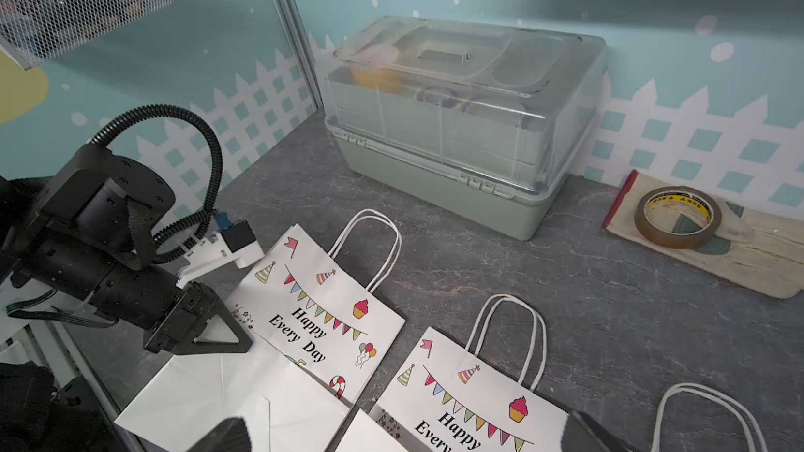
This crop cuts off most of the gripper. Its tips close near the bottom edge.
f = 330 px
<question>Would you need to slide right to line up with the white paper bag at (299, 300)?
1. Yes 2. No</question>
<answer>2</answer>
<question>distance camera the white paper bag at (299, 300)
1. 45 cm 2. 63 cm</question>
<answer>1</answer>
